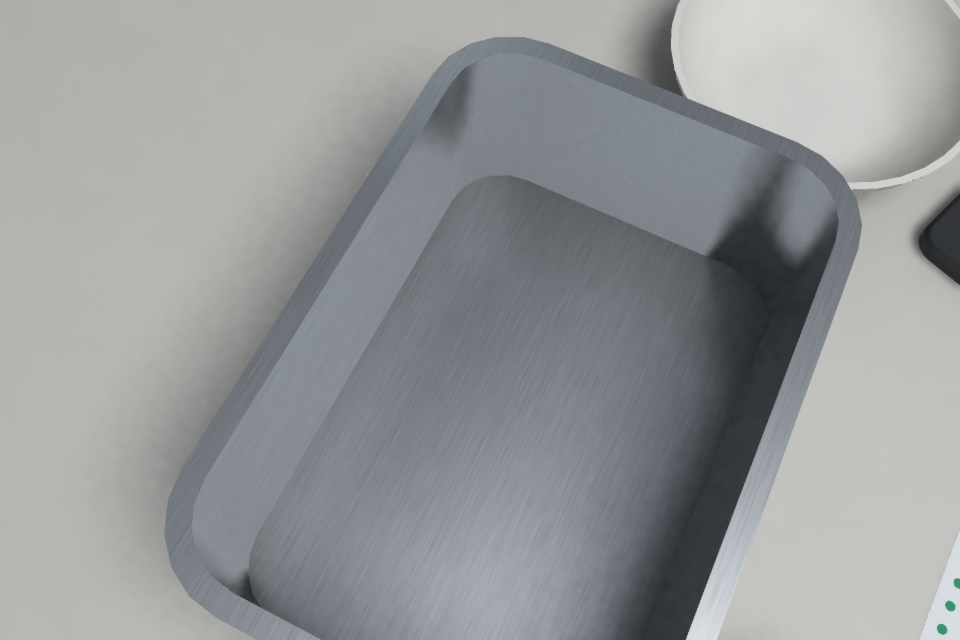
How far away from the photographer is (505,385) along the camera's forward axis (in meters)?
0.351

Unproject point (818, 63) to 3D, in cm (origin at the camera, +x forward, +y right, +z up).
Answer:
(41.5, 14.9, 11.3)

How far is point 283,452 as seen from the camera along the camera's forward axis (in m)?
0.315

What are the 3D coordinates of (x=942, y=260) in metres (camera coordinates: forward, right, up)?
(0.373, 0.183, 0.024)

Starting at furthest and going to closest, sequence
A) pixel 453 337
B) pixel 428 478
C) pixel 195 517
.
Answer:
pixel 453 337, pixel 428 478, pixel 195 517

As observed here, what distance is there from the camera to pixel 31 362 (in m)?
0.353

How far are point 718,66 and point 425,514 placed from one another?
231 mm

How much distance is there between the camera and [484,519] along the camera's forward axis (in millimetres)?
330

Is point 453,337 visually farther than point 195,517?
Yes

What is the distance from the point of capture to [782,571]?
0.329 metres

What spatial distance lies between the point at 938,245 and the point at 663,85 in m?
0.131

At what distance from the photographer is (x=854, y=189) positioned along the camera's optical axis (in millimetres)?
355

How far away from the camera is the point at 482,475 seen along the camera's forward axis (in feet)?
1.105

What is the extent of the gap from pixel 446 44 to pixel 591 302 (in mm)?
141

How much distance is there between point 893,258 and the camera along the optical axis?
38.1 cm

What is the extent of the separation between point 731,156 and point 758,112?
0.325 feet

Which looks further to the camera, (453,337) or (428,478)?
(453,337)
